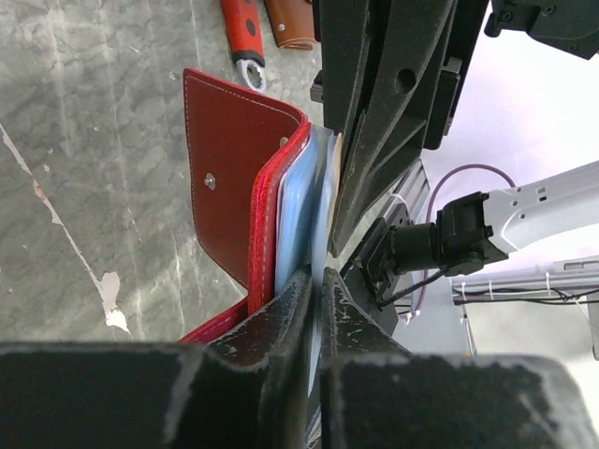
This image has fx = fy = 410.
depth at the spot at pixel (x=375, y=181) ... 19.6 centimeters
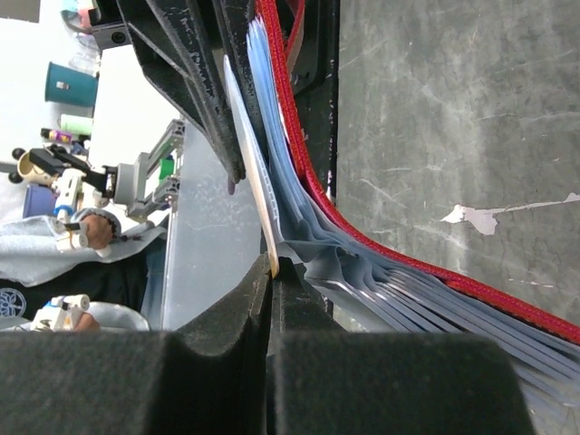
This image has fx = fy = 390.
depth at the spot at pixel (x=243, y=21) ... 12.9 centimeters
